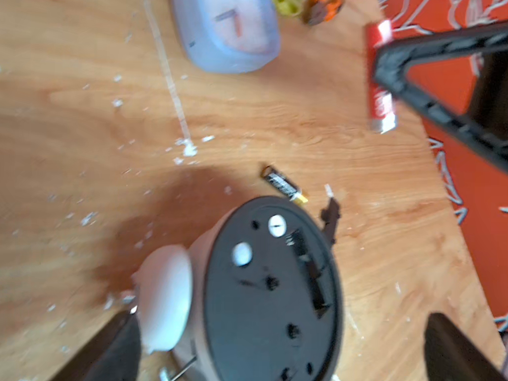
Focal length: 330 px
**how far forward must the claw go to be level with the red battery near <382, 110>**
86 millimeters

**How far do the arm's fingertips sit from the blue square clock near <225, 13>?**
252 millimeters

**Looking at the image, is the red battery near <382, 110> situated on the gripper's left or right?**
right

